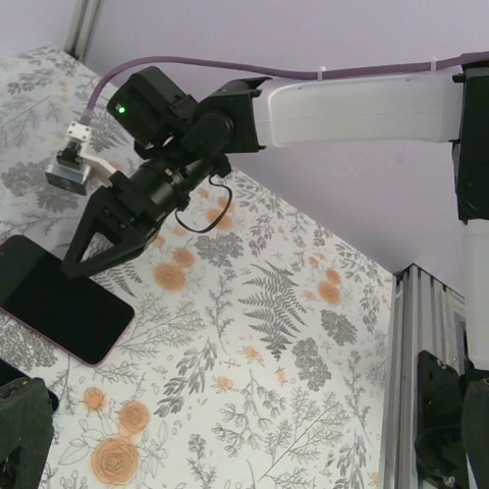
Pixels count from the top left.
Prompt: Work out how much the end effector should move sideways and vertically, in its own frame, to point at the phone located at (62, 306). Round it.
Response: 19 centimetres left; 16 centimetres down

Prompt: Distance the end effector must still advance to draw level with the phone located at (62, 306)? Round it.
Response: 29 centimetres

